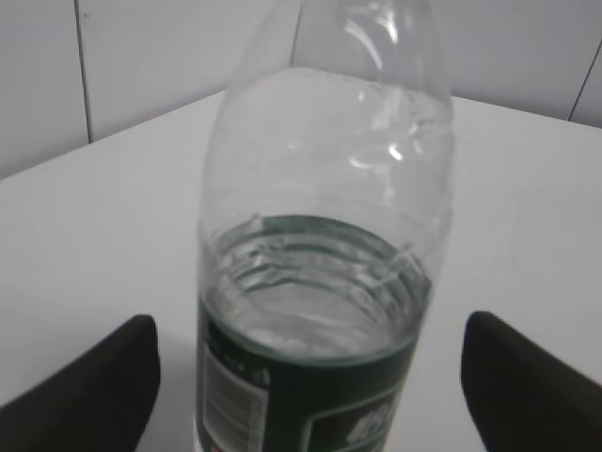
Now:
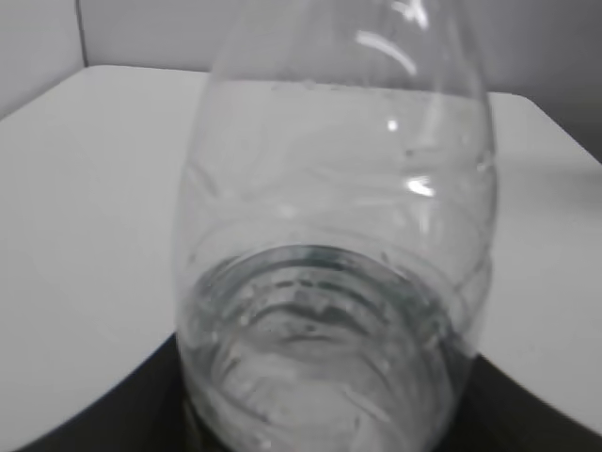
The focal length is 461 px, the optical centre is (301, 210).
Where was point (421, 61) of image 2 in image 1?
out of view
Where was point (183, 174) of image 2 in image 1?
[368, 160]
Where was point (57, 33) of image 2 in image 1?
[278, 29]
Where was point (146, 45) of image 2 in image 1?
[347, 53]
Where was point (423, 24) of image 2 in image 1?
out of view
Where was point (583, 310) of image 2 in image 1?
out of view
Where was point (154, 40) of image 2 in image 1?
[356, 48]
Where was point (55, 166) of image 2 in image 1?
[259, 130]
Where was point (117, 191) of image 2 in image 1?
[308, 160]
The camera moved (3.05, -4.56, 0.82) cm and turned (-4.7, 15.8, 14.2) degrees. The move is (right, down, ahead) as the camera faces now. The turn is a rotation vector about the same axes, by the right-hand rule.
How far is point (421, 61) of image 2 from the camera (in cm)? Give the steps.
Match in image 1: out of view, so can't triangulate
Depth ≈ 60.2 cm
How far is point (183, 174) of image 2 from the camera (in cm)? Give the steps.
Match in image 1: (368, 160)
Lens distortion: small
Without the rotation = (368, 160) rotated by (4.7, -15.8, -14.2) degrees = (222, 122)
Disparity in y = 122 - 174 = -52 px
Pixels from centre = 122 - 210 = -88 px
Depth = (focal length · move down - pixels from centre · move ahead) / disparity = (461 · (-4.56) - (-88) · 0.82) / (-52) = (-2102.16 - (-72.16)) / (-52) = -2030 / (-52) = 39.0 cm
